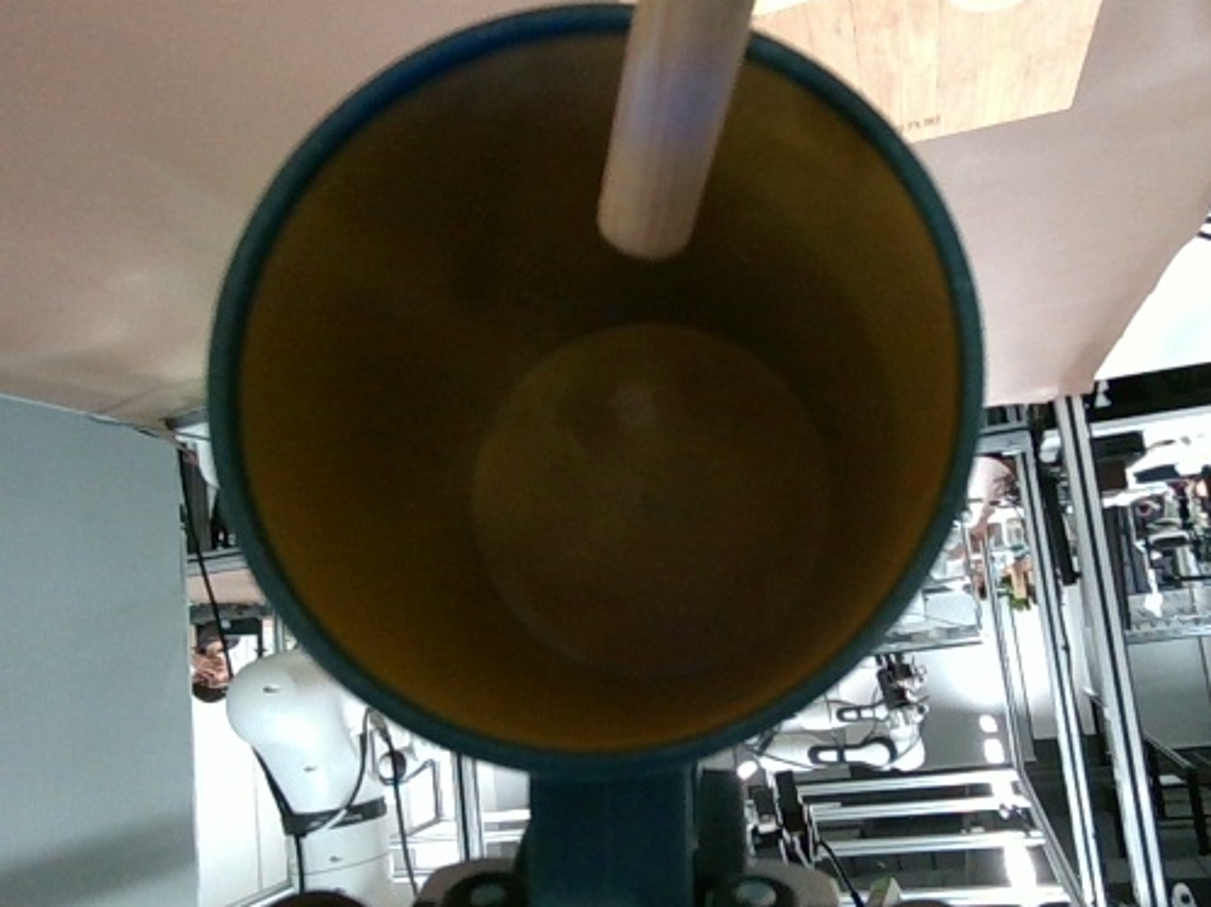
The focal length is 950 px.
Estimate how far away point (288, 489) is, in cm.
10.5
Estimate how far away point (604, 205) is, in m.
0.106
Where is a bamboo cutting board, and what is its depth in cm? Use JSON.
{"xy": [947, 69], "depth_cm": 54.7}
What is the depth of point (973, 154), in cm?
68.2
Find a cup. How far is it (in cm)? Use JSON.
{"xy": [584, 506], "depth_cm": 17.1}
